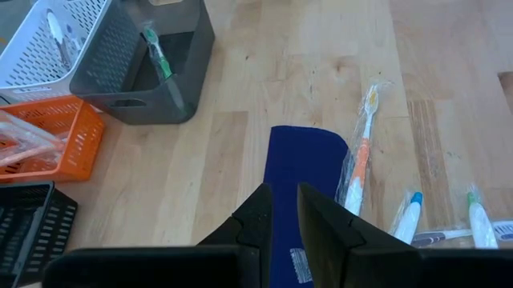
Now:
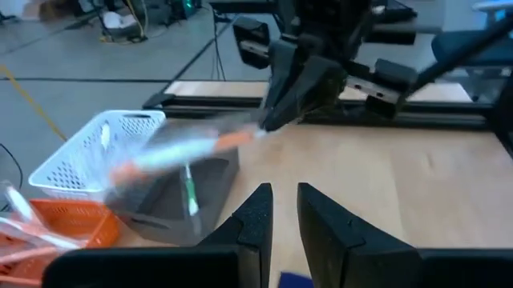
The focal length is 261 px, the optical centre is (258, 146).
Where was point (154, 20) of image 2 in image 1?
out of view
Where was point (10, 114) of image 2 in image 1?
out of view
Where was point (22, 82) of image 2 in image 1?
out of view
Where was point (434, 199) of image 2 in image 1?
[434, 28]
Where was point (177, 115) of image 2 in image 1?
out of view
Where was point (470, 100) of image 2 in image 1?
out of view
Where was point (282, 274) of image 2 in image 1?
[273, 129]
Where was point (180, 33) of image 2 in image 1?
out of view
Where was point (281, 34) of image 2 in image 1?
out of view
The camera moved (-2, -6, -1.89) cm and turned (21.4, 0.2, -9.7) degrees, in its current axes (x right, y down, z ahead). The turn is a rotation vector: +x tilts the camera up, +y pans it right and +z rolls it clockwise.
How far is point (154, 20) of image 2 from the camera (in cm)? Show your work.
In image 1: out of view, so can't triangulate
Depth by eye ~ 404.0 cm
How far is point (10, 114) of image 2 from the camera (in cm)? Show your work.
In image 1: out of view, so can't triangulate
Depth by eye ~ 251.6 cm
